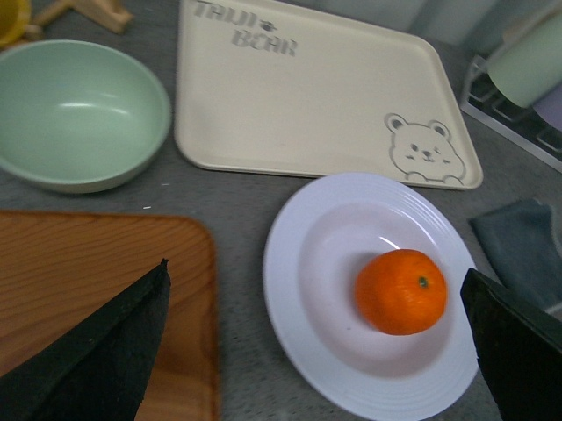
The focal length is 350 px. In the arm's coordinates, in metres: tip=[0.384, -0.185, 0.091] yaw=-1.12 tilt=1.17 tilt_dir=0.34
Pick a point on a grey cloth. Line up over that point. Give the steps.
Grey cloth: at (518, 234)
Going straight down, the gripper lands at: (215, 390)
Error right in the image ≈ 0.338 m
Error up in the image ≈ 0.187 m
Image right, in the arm's axes = (cos(yaw), sin(yaw)) = (cos(-1.12), sin(-1.12)) = (0.436, -0.900)
Image up, in the arm's axes = (-sin(yaw), cos(yaw)) = (0.900, 0.436)
Move = error right * image right + error up * image up = 0.338 * (0.436, -0.900) + 0.187 * (0.900, 0.436) = (0.316, -0.223) m
New position = tip + move = (0.384, -0.185) + (0.316, -0.223) = (0.700, -0.408) m
Distance to move = sqrt(0.316^2 + (-0.223)^2) = 0.387 m
Lined up already (within 0.02 m)? 0.387 >= 0.02, so no
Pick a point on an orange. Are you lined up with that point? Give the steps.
Orange: at (400, 287)
Going straight down, the gripper lands at: (215, 390)
Error right in the image ≈ 0.122 m
Error up in the image ≈ 0.069 m
Image right, in the arm's axes = (cos(yaw), sin(yaw)) = (cos(-1.12), sin(-1.12)) = (0.436, -0.900)
Image up, in the arm's axes = (-sin(yaw), cos(yaw)) = (0.900, 0.436)
Move = error right * image right + error up * image up = 0.122 * (0.436, -0.900) + 0.069 * (0.900, 0.436) = (0.115, -0.080) m
New position = tip + move = (0.384, -0.185) + (0.115, -0.080) = (0.499, -0.265) m
Distance to move = sqrt(0.115^2 + (-0.080)^2) = 0.140 m
Lined up (within 0.02 m)? 0.140 >= 0.02, so no
